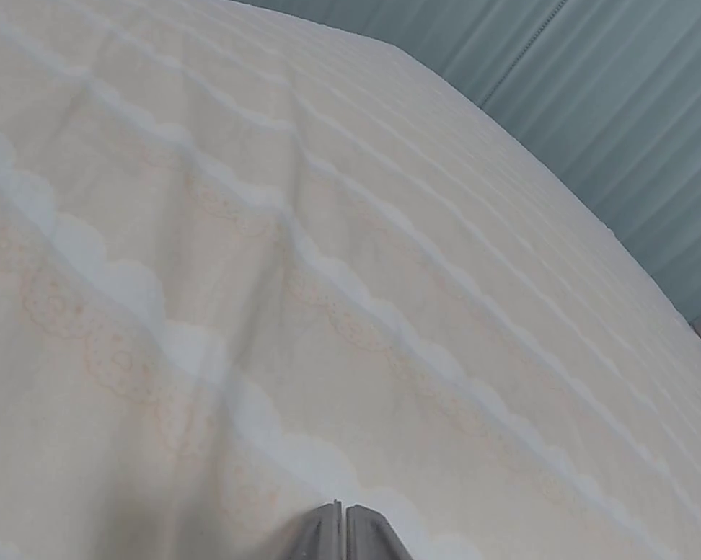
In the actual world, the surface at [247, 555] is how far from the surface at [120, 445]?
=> About 41 millimeters.
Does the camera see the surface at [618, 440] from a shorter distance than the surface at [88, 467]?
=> No.
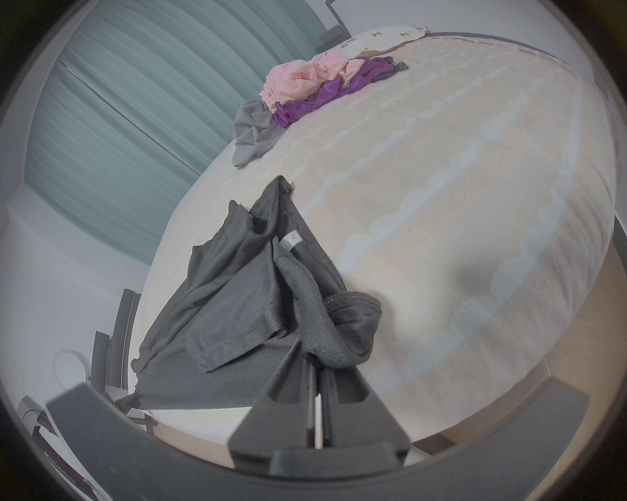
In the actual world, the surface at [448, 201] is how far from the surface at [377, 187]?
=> About 57 millimeters.
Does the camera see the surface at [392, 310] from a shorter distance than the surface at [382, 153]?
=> Yes.
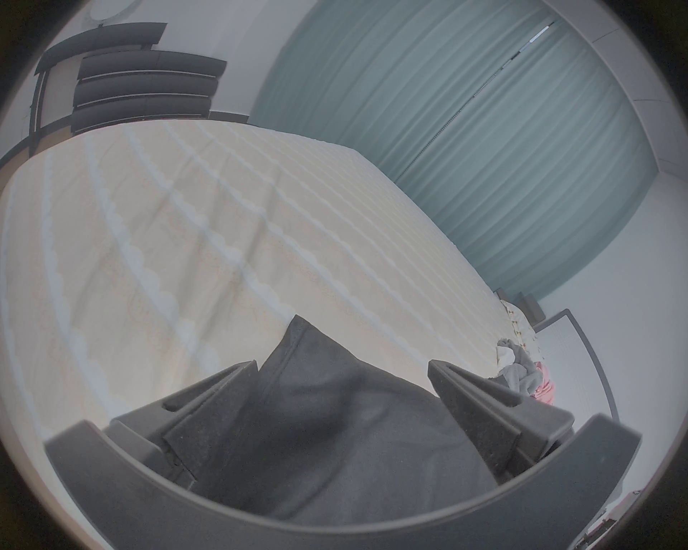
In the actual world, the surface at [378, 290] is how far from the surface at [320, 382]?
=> About 172 millimeters.
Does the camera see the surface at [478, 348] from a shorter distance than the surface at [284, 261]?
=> No.
